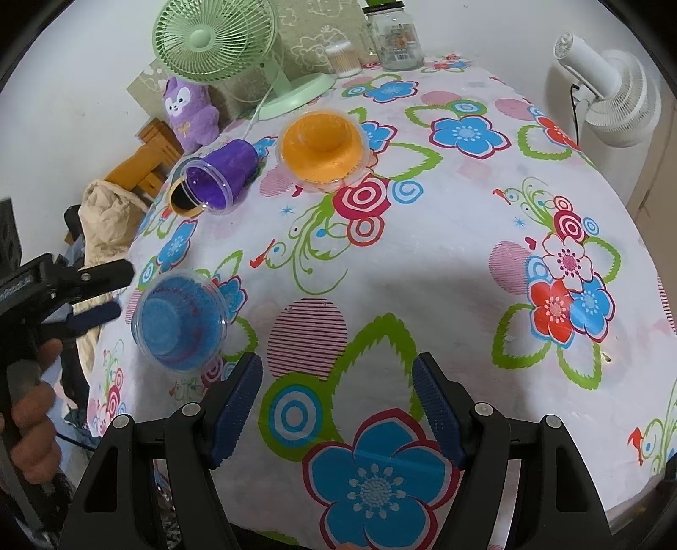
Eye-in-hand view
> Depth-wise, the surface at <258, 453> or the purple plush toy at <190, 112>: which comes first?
The surface at <258, 453> is the nearer one.
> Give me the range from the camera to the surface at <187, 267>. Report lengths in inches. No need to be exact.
The surface at <187, 267> sits about 10 inches away.
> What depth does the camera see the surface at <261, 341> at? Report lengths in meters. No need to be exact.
Close to 0.18 meters.
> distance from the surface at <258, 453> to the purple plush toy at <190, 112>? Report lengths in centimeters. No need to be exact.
About 63 centimeters, straight-line.
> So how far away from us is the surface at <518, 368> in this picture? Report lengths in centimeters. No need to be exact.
About 11 centimeters from the camera.
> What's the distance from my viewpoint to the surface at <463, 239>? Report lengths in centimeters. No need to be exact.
Roughly 15 centimeters.
